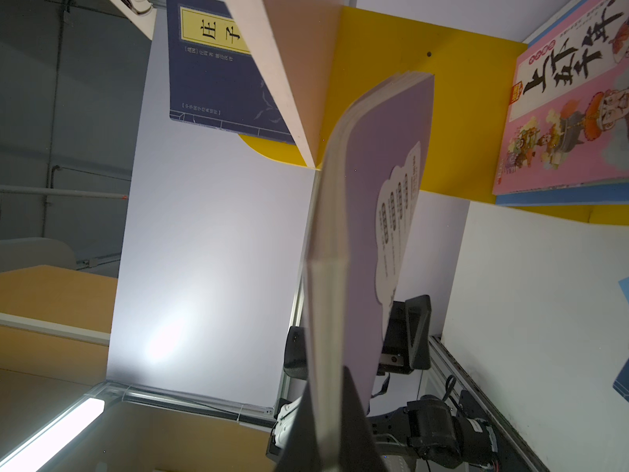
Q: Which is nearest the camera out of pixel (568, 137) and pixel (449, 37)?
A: pixel (568, 137)
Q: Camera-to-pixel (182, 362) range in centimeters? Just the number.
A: 82.3
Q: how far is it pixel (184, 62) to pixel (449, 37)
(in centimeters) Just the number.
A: 33.2
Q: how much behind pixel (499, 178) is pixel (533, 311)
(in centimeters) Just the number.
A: 9.1
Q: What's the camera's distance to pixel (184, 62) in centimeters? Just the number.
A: 31.5
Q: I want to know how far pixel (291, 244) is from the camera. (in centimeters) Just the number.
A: 77.1
